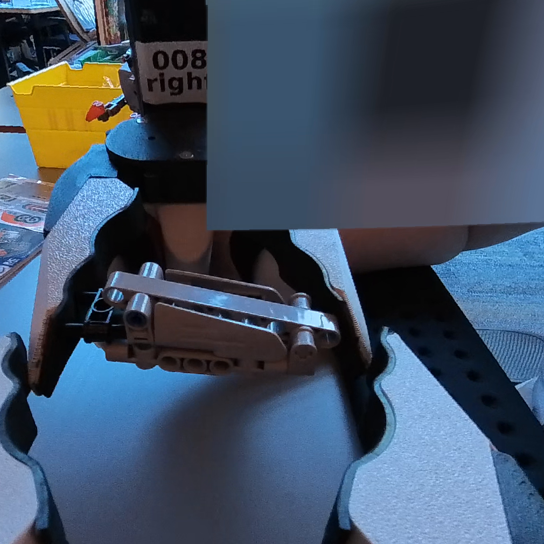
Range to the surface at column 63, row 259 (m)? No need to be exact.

0.14

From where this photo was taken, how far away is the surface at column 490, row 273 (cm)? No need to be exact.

207

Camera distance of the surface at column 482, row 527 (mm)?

69

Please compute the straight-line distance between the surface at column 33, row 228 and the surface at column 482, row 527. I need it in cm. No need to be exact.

48

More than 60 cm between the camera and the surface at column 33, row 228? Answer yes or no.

No

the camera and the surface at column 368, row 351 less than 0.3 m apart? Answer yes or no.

Yes

